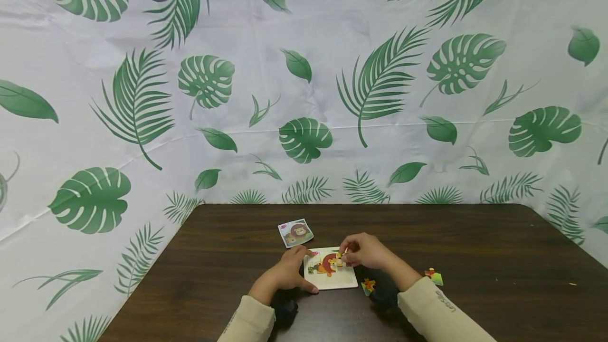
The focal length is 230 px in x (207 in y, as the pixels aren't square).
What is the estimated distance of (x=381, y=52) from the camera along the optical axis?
0.510 metres

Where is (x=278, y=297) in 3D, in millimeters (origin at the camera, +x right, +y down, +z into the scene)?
(-47, 282, 459)

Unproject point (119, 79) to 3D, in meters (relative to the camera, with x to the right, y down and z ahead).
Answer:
(-0.370, -0.208, 0.461)

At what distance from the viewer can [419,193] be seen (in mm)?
686

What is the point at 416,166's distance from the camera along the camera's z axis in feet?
2.130

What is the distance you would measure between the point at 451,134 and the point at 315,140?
14.17 inches

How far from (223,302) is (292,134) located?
460mm

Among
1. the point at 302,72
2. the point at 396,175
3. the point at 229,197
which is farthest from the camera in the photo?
the point at 229,197

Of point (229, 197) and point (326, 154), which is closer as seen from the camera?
point (326, 154)

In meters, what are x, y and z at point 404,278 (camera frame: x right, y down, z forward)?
(0.172, 0.197, 0.378)

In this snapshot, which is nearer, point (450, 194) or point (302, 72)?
point (302, 72)

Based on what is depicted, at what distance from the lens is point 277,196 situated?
726mm

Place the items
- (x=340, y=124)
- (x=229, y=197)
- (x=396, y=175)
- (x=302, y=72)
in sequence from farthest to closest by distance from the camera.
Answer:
(x=229, y=197) > (x=396, y=175) > (x=340, y=124) > (x=302, y=72)

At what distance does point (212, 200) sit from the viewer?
749mm

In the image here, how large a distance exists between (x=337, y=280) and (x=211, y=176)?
0.483 metres

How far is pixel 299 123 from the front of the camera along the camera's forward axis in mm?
609

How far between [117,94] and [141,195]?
24.9 centimetres

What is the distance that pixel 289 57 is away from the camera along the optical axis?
52.3 centimetres

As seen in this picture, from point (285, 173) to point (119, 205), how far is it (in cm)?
40.2

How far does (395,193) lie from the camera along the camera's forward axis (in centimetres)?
69.6

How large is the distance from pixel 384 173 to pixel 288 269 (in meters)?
0.413

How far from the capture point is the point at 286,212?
694mm

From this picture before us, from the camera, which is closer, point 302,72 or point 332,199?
point 302,72
